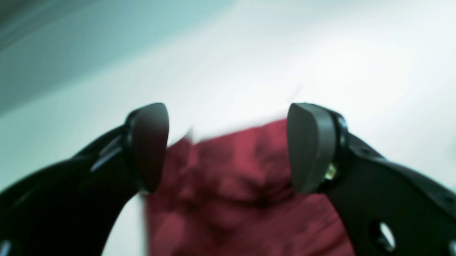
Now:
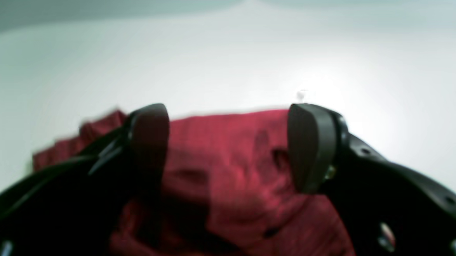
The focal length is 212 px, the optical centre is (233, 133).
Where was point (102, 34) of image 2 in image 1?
[131, 70]
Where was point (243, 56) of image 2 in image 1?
[241, 63]
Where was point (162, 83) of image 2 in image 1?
[185, 103]
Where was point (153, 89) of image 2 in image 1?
[180, 110]
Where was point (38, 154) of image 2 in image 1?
hidden
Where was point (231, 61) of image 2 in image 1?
[232, 70]
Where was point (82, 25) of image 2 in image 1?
[115, 64]
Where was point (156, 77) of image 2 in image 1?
[180, 99]
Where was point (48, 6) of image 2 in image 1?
[84, 52]
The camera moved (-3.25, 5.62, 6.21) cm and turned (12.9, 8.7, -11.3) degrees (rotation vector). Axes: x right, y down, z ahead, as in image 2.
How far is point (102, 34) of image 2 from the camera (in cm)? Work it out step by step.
Same point in image 1: (131, 70)
Lens distortion: small
With the camera's turn undone = (131, 70) rotated by (-12.9, -8.7, 11.3) degrees = (105, 94)
Parallax in y = 94 − 34 = 60 px
Pixels from centre = 94 − 133 = -39 px
Depth = (focal length × move down − pixels from centre × move ahead) / parallax = (212 × 5.62 − (-39) × 6.21) / 60 = (1191.44 − (-242.19)) / 60 = 1433.63 / 60 = 23.9 cm
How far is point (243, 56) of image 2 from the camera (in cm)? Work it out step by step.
Same point in image 1: (241, 63)
Lens distortion: small
With the camera's turn undone = (241, 63) rotated by (-12.9, -8.7, 11.3) degrees = (218, 112)
Parallax in y = 112 − 56 = 56 px
Pixels from centre = 112 − 133 = -21 px
Depth = (focal length × move down − pixels from centre × move ahead) / parallax = (212 × 5.62 − (-21) × 6.21) / 56 = (1191.44 − (-130.41)) / 56 = 1321.85 / 56 = 23.6 cm
